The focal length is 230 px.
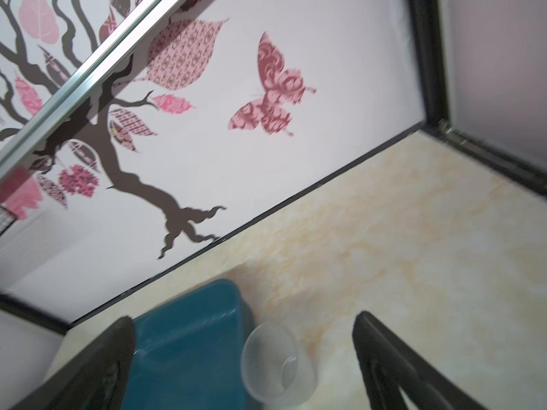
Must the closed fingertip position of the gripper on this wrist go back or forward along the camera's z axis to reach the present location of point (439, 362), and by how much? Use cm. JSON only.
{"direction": "forward", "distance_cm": 17.2}

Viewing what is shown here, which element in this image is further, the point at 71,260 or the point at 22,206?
the point at 71,260

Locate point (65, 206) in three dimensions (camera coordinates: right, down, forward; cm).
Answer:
(-50.3, 0.4, 49.7)

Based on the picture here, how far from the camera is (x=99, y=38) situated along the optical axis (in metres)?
0.34

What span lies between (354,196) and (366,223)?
0.07 m

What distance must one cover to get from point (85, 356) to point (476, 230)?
40.6 centimetres

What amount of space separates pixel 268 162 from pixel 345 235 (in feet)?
0.75

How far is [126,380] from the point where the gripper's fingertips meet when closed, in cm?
4.7

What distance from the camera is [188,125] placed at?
0.45 metres

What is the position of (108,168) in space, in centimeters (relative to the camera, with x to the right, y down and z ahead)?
(-36.9, -7.7, 46.9)

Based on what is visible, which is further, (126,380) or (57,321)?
(57,321)

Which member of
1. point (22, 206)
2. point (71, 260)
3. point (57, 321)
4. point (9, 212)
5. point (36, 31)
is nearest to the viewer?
point (36, 31)

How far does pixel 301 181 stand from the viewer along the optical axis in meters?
0.57

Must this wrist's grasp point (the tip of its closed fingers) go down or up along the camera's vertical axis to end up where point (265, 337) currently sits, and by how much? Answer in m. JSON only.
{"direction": "down", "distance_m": 0.103}

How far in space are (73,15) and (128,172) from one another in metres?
0.27

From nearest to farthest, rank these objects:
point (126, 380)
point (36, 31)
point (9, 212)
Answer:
1. point (126, 380)
2. point (36, 31)
3. point (9, 212)

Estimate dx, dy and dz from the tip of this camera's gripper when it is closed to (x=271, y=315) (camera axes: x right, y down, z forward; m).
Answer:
(0.008, 0.122, 0.288)

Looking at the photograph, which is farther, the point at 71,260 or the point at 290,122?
the point at 71,260

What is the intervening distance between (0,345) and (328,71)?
3.550 feet

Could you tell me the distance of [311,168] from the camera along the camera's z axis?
55.7 centimetres

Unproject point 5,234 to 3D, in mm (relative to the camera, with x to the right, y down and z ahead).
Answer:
(-684, 74, 507)

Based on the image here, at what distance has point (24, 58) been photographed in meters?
0.33

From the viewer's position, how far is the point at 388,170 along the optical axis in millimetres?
457

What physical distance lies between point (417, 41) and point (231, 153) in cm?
39.1

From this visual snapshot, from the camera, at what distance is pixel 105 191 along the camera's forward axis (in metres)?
0.50

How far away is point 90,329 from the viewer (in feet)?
2.03

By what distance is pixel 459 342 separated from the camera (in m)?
0.27
